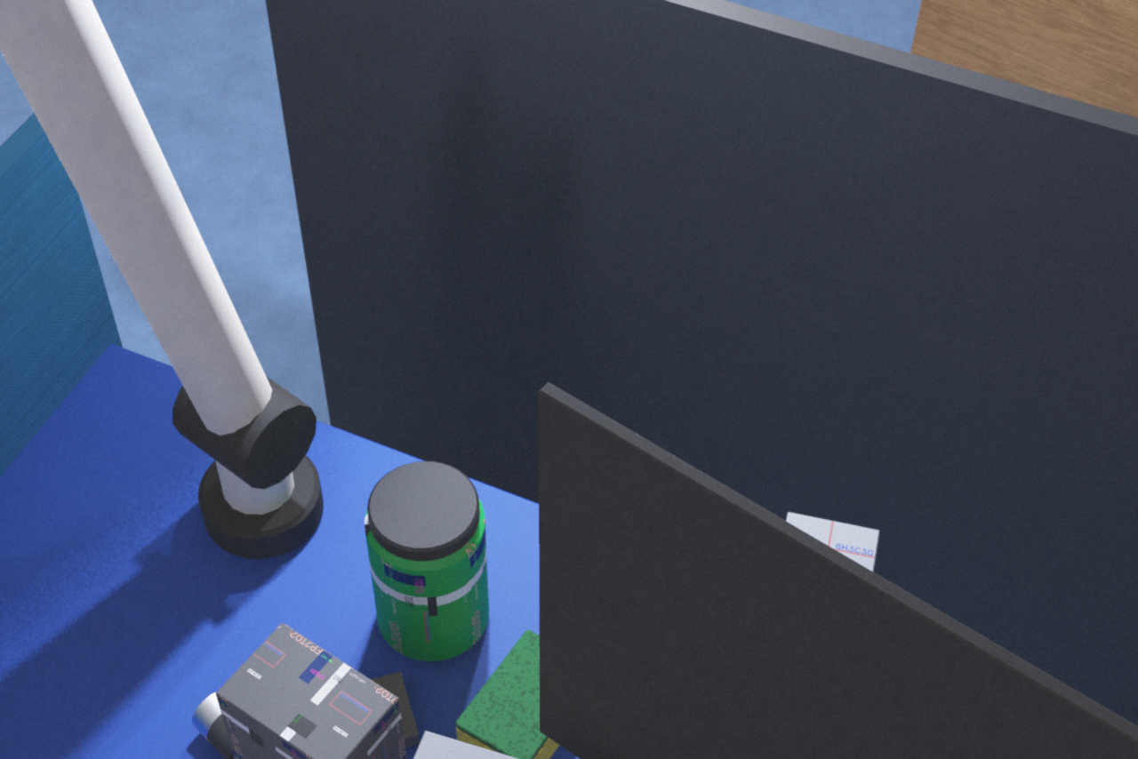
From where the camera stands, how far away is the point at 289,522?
1307 mm

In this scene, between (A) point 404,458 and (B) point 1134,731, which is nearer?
(B) point 1134,731

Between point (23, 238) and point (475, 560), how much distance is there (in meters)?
0.430

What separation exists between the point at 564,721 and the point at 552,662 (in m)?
0.062

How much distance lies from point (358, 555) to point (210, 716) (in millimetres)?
184

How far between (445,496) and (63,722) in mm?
327

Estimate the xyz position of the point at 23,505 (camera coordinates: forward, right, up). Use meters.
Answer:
(1.357, -0.432, -0.100)

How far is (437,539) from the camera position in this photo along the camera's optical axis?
1165 mm

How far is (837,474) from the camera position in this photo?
1697 mm

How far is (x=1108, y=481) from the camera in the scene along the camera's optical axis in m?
1.541

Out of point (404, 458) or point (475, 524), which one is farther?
point (404, 458)

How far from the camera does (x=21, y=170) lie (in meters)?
1.267

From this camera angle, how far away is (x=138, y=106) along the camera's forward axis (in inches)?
38.68

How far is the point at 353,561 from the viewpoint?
52.23 inches

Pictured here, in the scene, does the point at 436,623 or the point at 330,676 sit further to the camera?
the point at 436,623

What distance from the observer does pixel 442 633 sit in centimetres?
123.6

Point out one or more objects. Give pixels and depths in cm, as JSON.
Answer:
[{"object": "jar", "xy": [428, 560], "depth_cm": 116.9}]

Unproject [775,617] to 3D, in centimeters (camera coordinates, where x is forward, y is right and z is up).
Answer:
(84.0, 10.1, -11.6)
